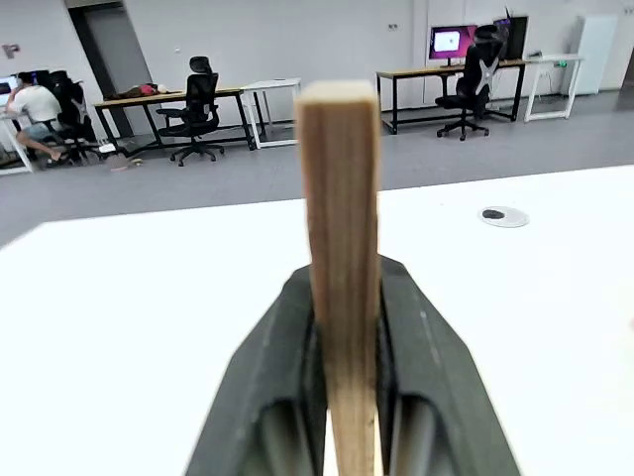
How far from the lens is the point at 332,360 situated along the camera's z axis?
0.068 meters

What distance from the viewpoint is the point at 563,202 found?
0.450 m

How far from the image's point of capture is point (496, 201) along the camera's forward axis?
1.528ft

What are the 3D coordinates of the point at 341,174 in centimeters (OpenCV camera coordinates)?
(0.2, -1.5, 5.5)

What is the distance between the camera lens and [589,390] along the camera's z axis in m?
0.205

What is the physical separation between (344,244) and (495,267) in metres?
0.329

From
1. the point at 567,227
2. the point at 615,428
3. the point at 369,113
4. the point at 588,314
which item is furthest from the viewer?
the point at 567,227

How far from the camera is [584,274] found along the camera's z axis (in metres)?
0.313

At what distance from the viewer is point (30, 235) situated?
489 mm

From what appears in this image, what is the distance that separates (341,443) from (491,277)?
289 mm

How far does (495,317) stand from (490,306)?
0.014 m

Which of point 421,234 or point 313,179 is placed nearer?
point 313,179

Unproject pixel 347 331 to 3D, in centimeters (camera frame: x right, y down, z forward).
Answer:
(0.4, 1.7, 6.5)

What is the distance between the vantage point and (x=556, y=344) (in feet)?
0.785

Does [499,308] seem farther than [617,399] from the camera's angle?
Yes

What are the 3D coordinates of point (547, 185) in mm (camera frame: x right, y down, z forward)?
(361, -113, 501)

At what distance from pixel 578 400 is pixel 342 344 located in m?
0.225

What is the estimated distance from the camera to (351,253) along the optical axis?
5.9 centimetres

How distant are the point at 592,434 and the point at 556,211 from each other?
34.1 centimetres

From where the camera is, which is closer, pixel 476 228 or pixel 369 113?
pixel 369 113

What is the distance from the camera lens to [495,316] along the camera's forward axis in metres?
0.269

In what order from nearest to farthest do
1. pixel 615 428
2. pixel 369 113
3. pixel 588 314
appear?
pixel 369 113 → pixel 615 428 → pixel 588 314

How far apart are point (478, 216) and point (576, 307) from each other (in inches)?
7.40
